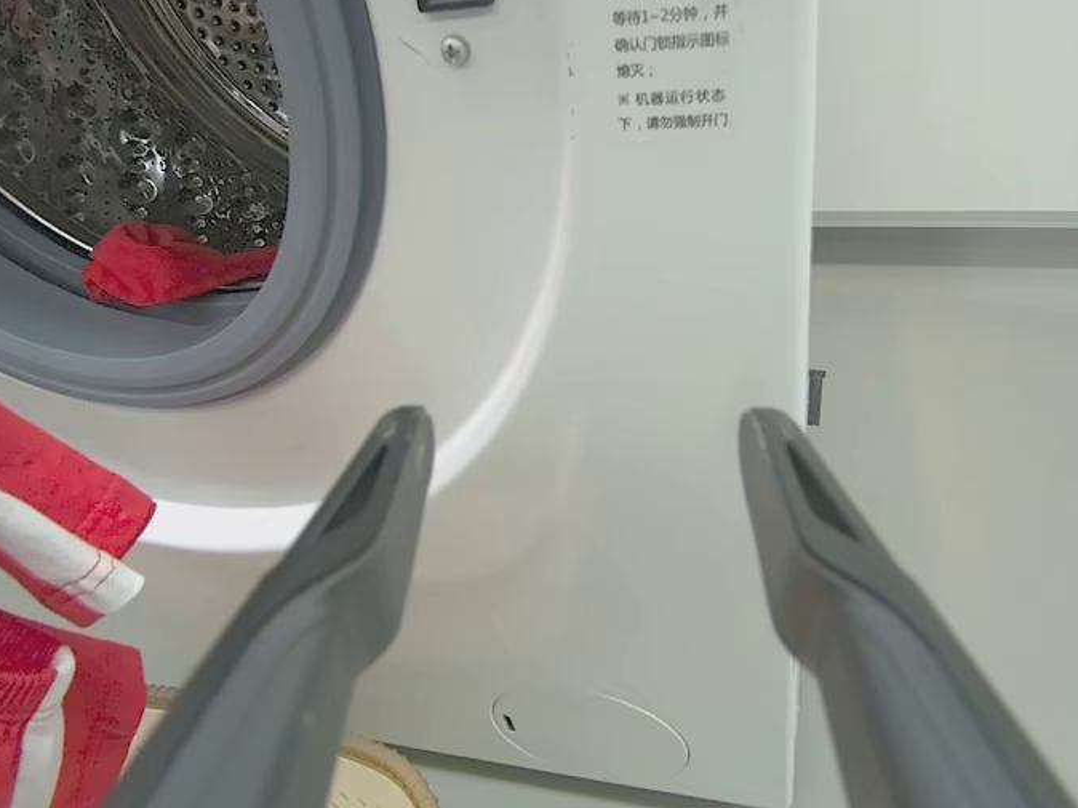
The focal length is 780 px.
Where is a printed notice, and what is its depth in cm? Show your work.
Location: (672, 45)
Endpoints: (608, 37), (742, 34)
Apparent span = sqrt((742 - 608)^2 + (37 - 34)^2) = 134 px
True span ≈ 3.3 cm
Depth = focal length * true span / apparent span = 780 * 3.3 / 134 = 19.2 cm
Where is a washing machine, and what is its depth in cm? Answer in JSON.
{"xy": [373, 29], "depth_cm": 22.8}
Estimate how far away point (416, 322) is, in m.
0.29
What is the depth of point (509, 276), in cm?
26.5
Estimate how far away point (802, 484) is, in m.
0.10
